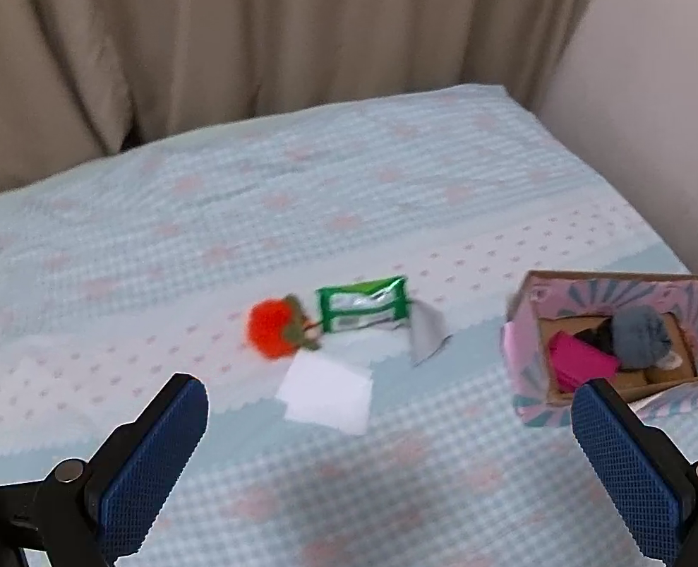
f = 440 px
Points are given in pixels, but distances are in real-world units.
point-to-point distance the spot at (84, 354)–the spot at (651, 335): 767mm
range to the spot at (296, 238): 667mm
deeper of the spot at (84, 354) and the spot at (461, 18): the spot at (461, 18)
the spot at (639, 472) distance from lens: 69mm
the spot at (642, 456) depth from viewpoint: 69mm
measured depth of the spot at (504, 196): 737mm
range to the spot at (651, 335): 471mm
